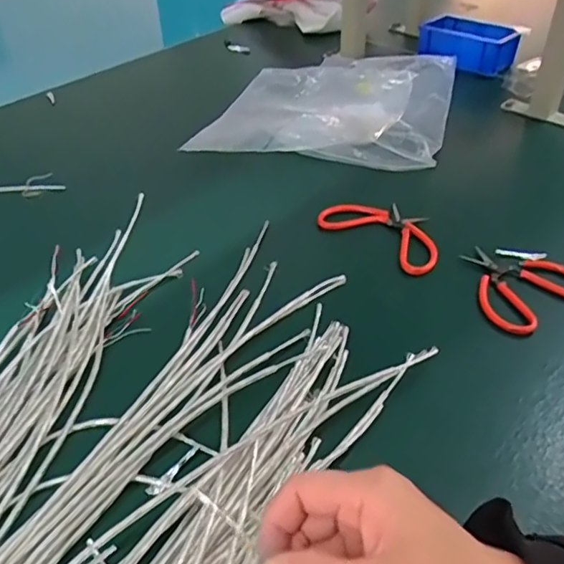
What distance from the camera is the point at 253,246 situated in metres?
0.583

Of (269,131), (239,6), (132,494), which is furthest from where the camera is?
(239,6)

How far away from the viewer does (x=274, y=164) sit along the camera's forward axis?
27.11 inches

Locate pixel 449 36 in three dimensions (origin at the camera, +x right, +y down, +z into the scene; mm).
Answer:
(255, -374, 873)

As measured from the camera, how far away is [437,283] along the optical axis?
54.5cm

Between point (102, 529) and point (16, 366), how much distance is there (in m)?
0.167

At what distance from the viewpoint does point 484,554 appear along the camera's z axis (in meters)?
0.253

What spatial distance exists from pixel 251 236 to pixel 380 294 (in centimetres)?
15.3

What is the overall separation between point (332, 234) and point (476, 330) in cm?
18.3

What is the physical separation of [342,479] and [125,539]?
0.177 meters

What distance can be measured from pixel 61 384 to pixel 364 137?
450 millimetres

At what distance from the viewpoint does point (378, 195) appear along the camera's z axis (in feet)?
2.348

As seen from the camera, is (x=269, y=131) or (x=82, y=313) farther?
(x=269, y=131)

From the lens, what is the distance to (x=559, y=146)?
75.1 centimetres

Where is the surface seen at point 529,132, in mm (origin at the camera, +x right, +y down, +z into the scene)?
(328, -198, 762)

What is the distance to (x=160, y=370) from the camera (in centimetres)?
47.0

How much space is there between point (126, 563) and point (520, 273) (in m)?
0.416

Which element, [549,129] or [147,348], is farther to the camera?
[549,129]

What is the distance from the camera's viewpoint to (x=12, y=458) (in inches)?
16.16

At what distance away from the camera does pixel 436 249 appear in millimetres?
568

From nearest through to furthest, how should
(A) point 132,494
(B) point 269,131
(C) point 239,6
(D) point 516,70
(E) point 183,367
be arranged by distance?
(A) point 132,494 → (E) point 183,367 → (B) point 269,131 → (D) point 516,70 → (C) point 239,6

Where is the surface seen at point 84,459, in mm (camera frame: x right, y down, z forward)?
(-140, 126, 407)

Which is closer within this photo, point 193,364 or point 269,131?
point 193,364
